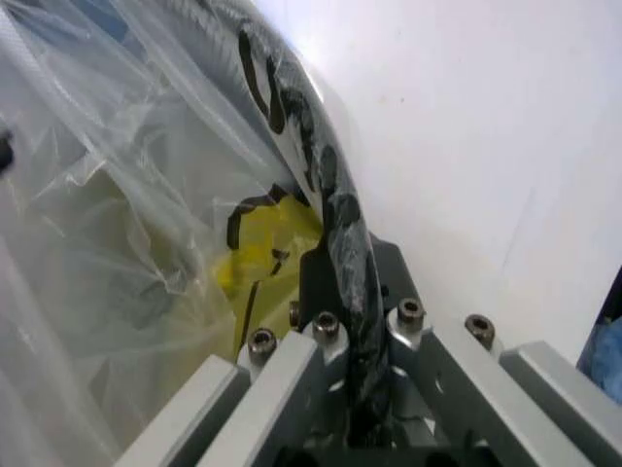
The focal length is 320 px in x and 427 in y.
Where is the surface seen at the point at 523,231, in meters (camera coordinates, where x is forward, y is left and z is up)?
(0.340, -0.236, 0.005)

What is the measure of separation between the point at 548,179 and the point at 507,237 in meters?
0.058

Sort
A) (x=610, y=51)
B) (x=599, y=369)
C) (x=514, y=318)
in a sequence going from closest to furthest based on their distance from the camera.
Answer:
(x=610, y=51) < (x=514, y=318) < (x=599, y=369)

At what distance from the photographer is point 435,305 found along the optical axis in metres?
0.374

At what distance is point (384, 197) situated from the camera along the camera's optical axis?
1.124 feet

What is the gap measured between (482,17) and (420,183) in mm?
125

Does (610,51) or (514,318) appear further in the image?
(514,318)

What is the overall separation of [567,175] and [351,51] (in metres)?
0.240

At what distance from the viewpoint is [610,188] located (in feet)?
1.043

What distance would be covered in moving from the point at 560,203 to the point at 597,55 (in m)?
0.107

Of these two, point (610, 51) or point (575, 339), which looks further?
point (575, 339)

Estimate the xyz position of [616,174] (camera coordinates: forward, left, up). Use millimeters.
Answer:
(313, -312, 47)

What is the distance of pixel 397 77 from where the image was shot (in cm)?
30.5

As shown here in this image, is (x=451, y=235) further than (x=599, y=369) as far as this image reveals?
No

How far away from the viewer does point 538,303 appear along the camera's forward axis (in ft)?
1.194

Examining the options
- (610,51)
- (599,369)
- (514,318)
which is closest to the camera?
(610,51)

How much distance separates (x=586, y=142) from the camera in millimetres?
307

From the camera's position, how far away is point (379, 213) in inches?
13.72

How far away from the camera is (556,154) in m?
0.312

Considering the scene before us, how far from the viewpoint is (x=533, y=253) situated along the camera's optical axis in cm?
34.6

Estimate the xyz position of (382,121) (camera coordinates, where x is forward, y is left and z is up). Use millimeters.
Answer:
(319, -76, 88)

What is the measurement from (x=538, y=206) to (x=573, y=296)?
10.1cm

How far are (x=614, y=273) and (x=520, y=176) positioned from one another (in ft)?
0.479
